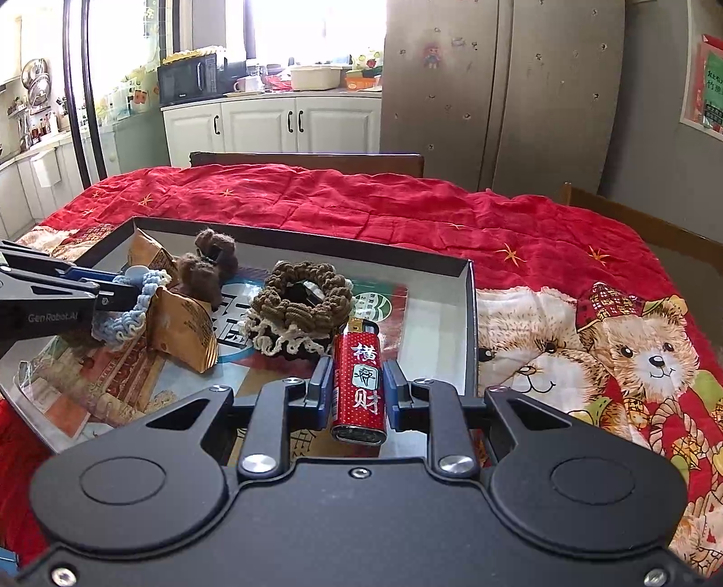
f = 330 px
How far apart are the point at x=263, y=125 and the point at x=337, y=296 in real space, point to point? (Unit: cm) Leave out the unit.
169.3

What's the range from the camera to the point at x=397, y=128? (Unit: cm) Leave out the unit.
115.3

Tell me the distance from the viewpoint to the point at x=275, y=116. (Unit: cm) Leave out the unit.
154.2

